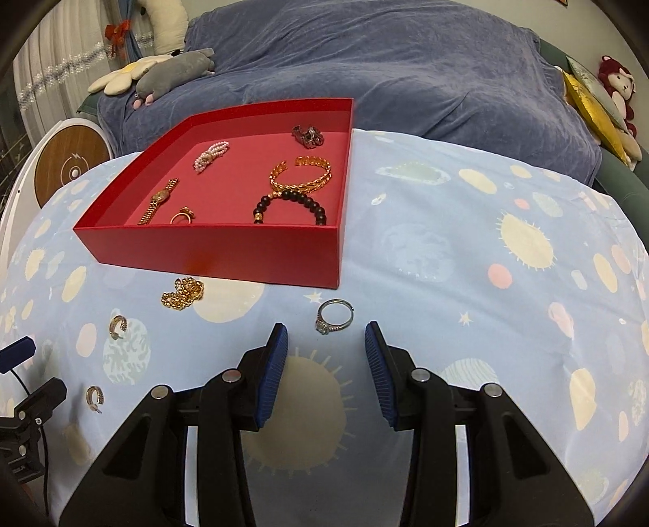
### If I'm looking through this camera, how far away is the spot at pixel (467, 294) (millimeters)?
approximately 141 mm

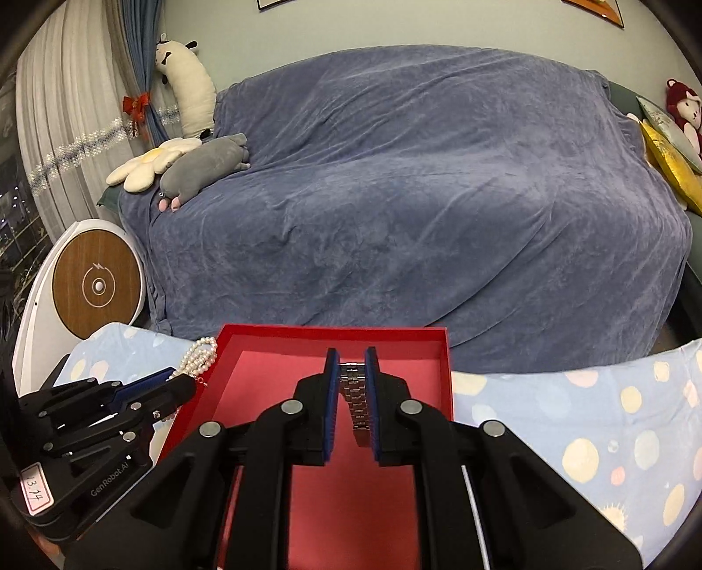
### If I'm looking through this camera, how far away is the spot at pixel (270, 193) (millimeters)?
approximately 760 mm

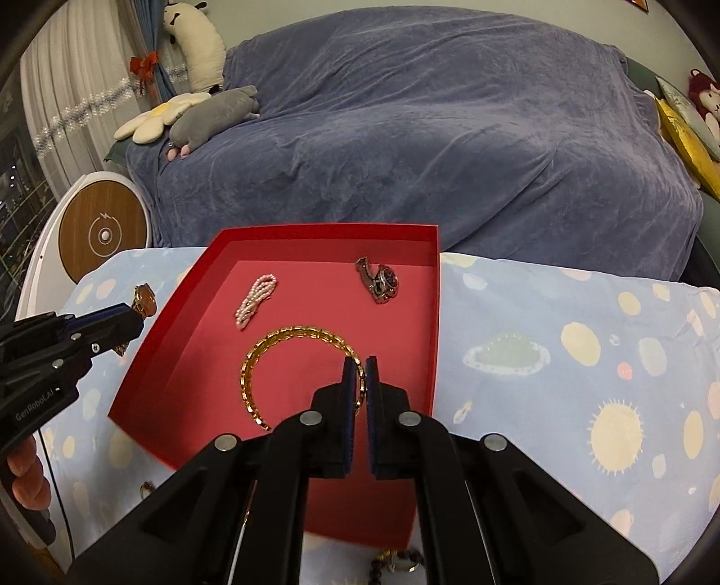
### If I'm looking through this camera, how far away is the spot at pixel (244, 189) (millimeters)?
approximately 788 mm

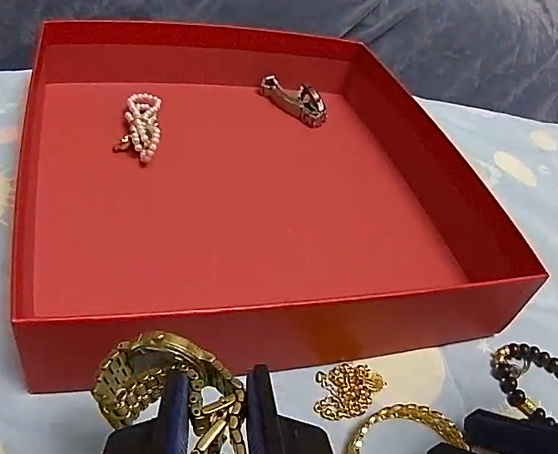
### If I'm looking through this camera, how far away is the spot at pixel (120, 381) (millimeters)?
approximately 124 mm

